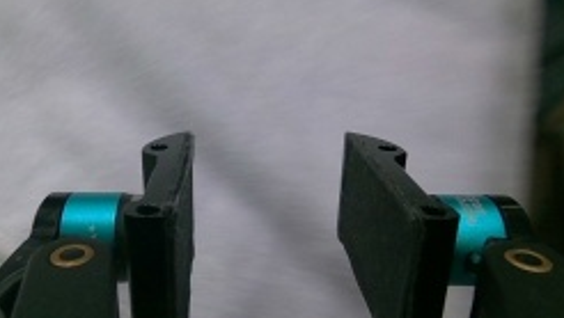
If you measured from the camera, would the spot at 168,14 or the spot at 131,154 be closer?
Comparing how far the spot at 168,14 and the spot at 131,154 are from the camera, the nearer is the spot at 131,154.
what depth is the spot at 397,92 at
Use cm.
Judging by eye, the spot at 397,92 is 18.7 cm from the camera.
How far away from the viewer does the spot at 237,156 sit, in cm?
The depth of the spot at 237,156 is 16.7 cm.
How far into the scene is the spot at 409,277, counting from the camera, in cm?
Seen from the camera, the spot at 409,277 lies at a depth of 7.7 cm.
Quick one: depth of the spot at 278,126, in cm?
The scene depth at the spot at 278,126 is 17.4 cm.
